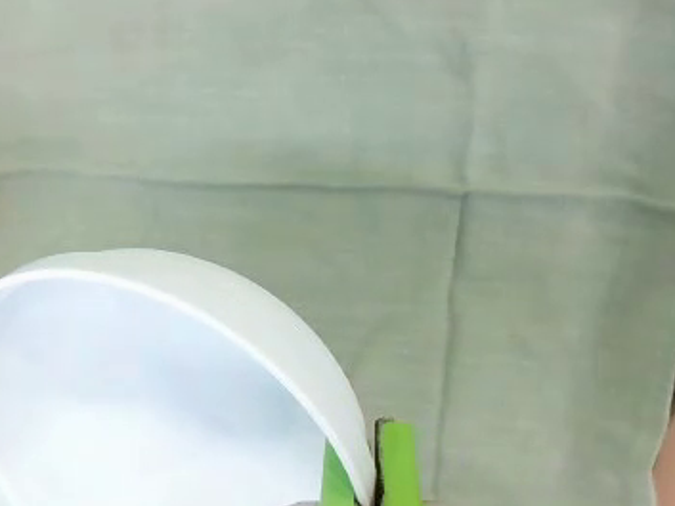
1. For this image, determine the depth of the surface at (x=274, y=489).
16.7 centimetres
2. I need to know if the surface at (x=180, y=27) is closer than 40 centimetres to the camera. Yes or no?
yes
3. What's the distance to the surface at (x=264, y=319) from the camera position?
13.0 centimetres
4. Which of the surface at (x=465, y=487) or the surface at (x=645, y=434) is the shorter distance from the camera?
the surface at (x=645, y=434)
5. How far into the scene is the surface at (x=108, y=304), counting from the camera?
15.5 centimetres
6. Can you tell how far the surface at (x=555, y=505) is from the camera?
26.2 centimetres
